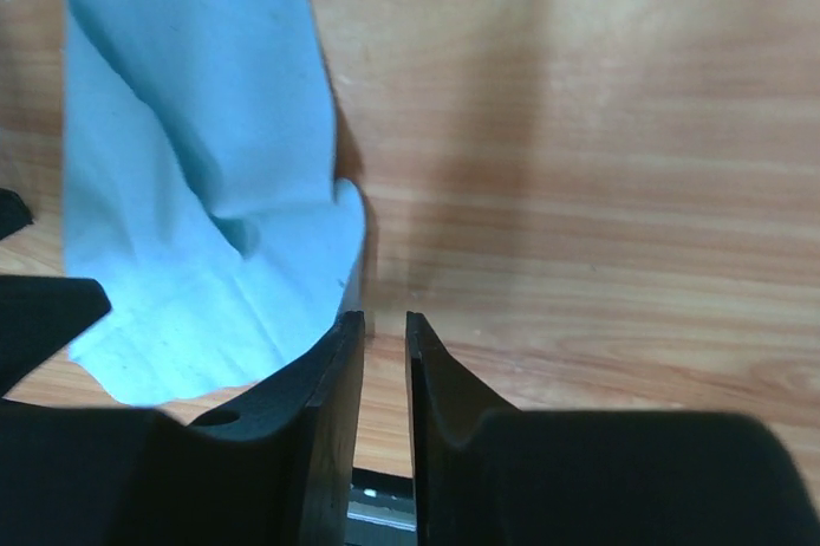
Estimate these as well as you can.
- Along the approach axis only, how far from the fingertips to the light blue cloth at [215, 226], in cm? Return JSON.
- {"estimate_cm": 2.4}
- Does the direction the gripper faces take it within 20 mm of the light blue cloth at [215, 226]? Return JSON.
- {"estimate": false}
